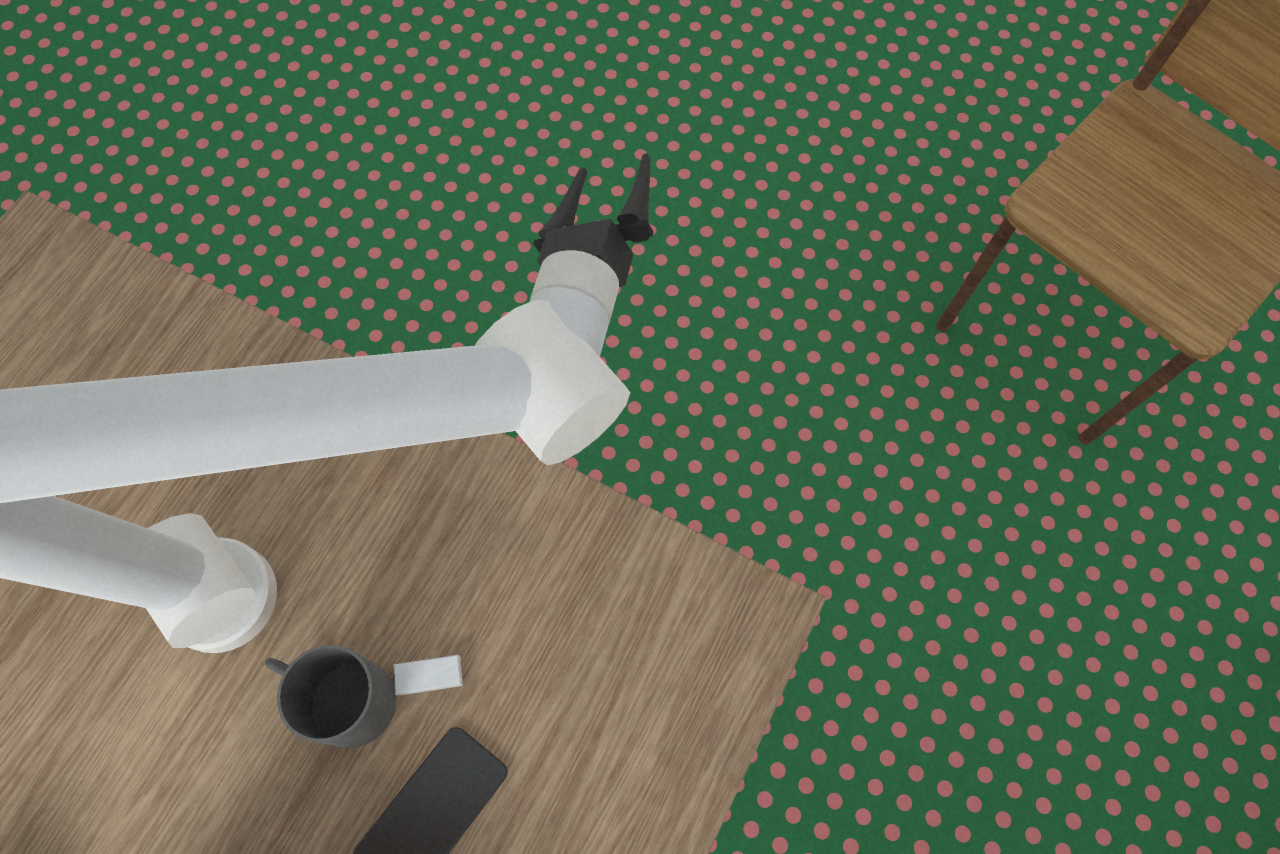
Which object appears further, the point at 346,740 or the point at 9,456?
the point at 346,740

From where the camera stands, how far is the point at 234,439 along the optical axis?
64.0cm

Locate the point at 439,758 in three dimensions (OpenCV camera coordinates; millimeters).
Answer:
(-202, 334, 994)

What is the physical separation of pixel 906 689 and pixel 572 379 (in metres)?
1.40

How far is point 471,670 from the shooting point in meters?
1.03

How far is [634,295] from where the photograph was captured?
7.192 feet

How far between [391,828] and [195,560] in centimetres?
32.4

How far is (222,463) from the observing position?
0.65 meters

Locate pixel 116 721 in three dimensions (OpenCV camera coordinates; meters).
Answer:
(-0.537, 0.302, 1.011)

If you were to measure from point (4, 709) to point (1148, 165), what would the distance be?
1.91m

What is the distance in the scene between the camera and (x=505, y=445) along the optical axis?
1.12 m

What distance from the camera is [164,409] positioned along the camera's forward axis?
61.9cm

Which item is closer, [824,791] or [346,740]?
[346,740]

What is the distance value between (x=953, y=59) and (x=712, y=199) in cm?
73.4

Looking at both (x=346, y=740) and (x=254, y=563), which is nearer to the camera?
(x=346, y=740)

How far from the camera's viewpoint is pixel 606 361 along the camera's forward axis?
2.13 m

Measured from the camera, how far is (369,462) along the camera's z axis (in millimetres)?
1114
